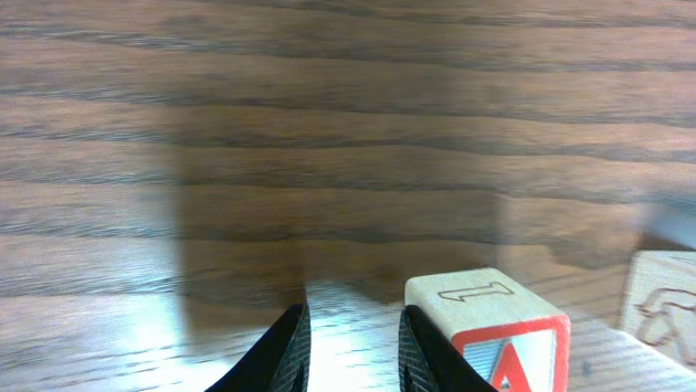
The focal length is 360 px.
Determine the distance from the surface at (325,292) to the surface at (505,151). Give it in centimetres.

about 6.6 centimetres

distance from camera to the surface at (325,292) in centimetres?

about 10.1 centimetres

Give the depth of the surface at (481,149) relative to the camera. Give it in centimetres.

about 10.2 centimetres

what is distance of the surface at (445,43) to the camera
Give it in centimetres.

about 9.5 centimetres

What's the distance from my viewpoint to the surface at (399,158) in centimetres?

about 9.8 centimetres

